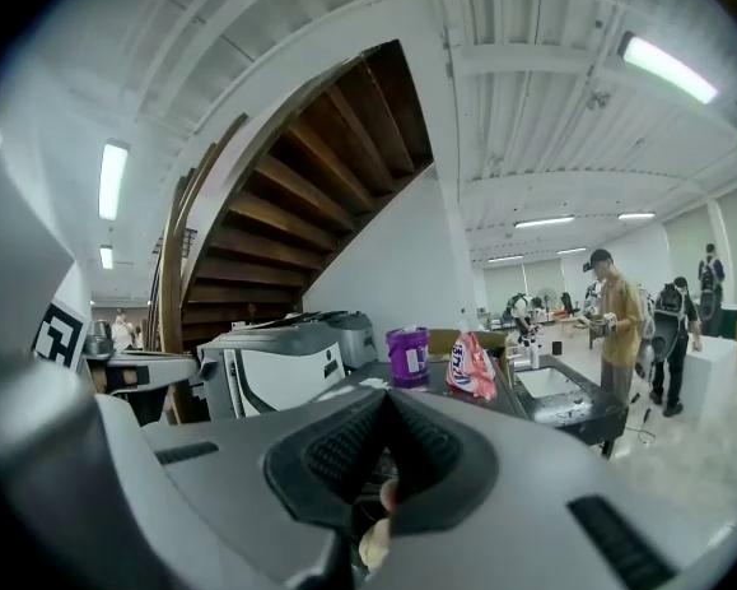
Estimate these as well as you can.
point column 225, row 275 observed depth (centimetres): 129
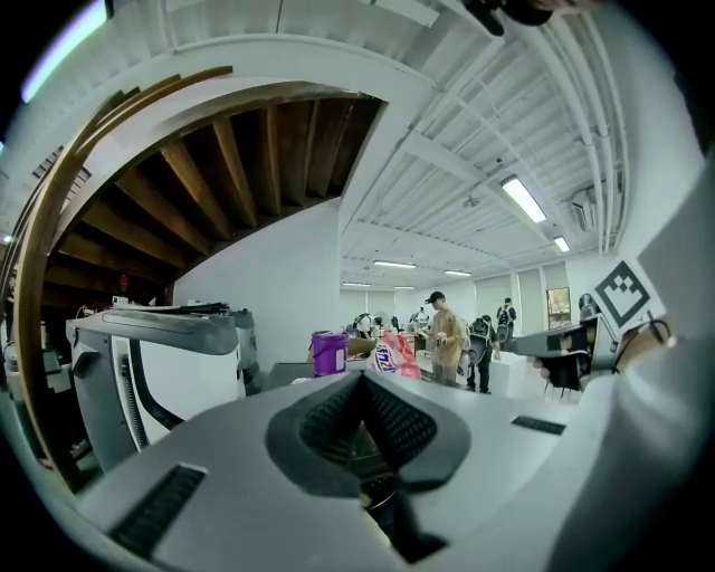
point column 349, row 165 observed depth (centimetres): 144
